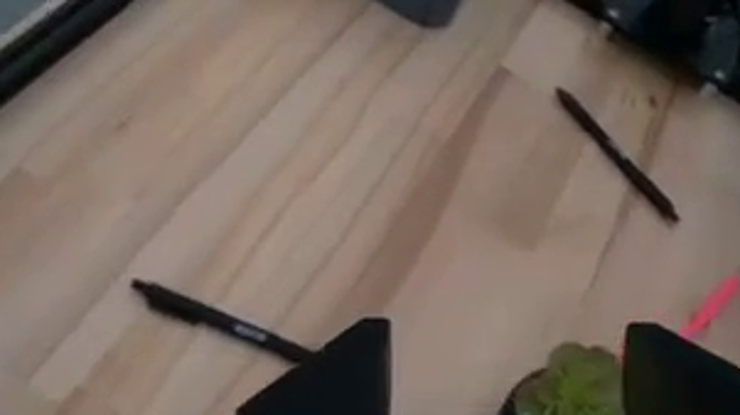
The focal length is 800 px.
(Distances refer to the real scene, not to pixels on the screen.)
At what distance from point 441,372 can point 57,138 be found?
283 millimetres

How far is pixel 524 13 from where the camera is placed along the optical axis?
696mm

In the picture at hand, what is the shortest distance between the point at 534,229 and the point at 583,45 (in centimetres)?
21.3

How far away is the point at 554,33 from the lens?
27.16 inches

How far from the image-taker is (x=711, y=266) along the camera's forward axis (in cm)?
58.3

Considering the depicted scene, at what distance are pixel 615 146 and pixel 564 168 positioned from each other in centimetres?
5.2

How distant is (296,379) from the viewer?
0.09 meters

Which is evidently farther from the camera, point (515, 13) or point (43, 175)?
point (515, 13)

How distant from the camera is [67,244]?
0.49 metres

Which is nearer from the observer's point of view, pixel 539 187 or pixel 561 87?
pixel 539 187

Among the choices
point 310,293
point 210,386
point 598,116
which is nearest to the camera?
point 210,386

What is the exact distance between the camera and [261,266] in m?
0.51

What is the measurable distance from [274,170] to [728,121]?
40.6 cm

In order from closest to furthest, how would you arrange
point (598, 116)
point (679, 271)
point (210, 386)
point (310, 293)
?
point (210, 386) < point (310, 293) < point (679, 271) < point (598, 116)

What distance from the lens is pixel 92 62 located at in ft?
1.85

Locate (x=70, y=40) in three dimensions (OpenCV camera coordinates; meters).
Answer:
(-0.201, -0.113, 0.562)

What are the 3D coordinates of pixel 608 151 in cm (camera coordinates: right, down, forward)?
(19.0, -4.5, 62.0)

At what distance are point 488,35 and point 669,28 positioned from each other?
0.539 ft

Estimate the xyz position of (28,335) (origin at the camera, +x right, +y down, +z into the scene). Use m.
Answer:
(-0.185, 0.070, 0.452)

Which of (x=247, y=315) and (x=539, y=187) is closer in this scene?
(x=247, y=315)

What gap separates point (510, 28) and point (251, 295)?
1.114 ft

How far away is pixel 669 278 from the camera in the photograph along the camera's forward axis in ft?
1.86

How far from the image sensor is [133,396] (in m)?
0.45
